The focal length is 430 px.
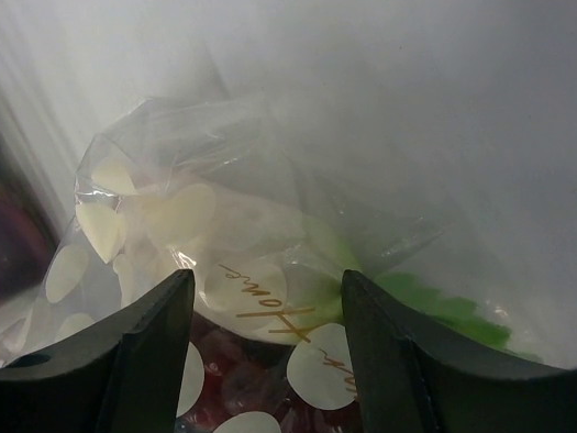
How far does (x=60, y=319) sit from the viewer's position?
18.1 centimetres

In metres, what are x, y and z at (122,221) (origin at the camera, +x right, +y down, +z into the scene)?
(-0.065, 0.002, 0.165)

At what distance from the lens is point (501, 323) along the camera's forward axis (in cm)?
16.0

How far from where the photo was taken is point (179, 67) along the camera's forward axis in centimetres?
20.3

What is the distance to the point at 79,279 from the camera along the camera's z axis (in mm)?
182

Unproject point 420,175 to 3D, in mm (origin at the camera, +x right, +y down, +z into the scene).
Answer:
(48, -15, 160)

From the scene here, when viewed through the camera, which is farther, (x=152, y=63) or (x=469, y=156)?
(x=152, y=63)

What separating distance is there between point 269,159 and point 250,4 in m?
0.063

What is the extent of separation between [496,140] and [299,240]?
0.072m

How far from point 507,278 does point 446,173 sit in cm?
4.3

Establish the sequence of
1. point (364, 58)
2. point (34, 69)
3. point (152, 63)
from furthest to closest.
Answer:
point (34, 69), point (152, 63), point (364, 58)

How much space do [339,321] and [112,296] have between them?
92 millimetres

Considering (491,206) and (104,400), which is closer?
(104,400)

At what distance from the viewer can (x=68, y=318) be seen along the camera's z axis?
0.586 ft

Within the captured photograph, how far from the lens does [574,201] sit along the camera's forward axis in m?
0.137

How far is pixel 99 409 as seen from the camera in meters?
0.067

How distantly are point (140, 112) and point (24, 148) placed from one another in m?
0.131

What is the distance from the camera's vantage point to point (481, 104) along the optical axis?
0.143 m

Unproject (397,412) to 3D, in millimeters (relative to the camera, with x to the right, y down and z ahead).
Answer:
(22, 40, 87)

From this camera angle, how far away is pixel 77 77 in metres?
0.244

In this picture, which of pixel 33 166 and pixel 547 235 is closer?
pixel 547 235

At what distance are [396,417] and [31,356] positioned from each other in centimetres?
7.1

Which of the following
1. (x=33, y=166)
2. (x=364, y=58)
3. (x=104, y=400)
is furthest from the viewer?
(x=33, y=166)
